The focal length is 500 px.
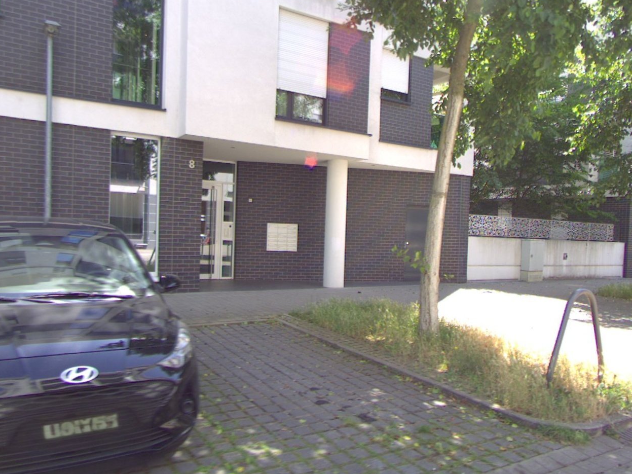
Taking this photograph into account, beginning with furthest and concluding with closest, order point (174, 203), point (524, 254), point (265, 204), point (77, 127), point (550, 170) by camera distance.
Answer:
1. point (550, 170)
2. point (524, 254)
3. point (265, 204)
4. point (174, 203)
5. point (77, 127)

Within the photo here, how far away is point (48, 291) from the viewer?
316 centimetres

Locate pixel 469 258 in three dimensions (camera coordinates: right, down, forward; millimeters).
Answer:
(4581, 635, 15301)

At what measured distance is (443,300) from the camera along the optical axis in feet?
33.5

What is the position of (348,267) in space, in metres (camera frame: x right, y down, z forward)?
(0.90, 0.81, 13.87)

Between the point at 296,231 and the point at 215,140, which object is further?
the point at 296,231

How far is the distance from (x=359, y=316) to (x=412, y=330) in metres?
1.12

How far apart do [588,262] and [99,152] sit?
56.4 feet

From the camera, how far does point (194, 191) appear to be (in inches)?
402

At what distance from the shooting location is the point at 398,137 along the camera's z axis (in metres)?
13.3

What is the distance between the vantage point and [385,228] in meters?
14.1

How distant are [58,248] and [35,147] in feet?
18.9

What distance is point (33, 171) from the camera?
8.56 metres

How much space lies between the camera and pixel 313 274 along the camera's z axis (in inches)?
534

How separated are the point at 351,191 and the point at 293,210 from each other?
1705mm

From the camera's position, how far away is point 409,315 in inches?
276

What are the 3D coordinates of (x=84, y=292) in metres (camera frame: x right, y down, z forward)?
(-1.58, 0.36, 3.31)

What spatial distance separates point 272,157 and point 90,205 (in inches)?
198

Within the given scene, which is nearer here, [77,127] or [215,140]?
[77,127]

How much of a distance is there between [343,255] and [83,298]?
1084 centimetres

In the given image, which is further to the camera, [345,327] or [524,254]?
[524,254]

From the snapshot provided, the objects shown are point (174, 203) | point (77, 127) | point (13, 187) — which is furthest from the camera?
point (174, 203)

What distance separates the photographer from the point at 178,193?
10.0 meters
